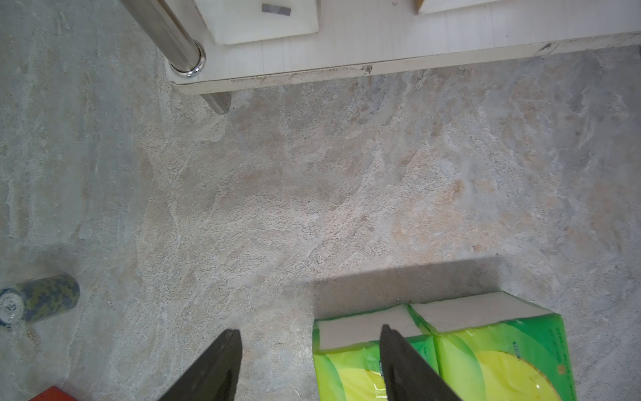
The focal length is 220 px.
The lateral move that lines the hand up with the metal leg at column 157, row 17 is 95 mm left.
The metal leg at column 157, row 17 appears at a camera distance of 139 mm.
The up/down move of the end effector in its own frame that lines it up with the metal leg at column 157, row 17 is 125 mm up.
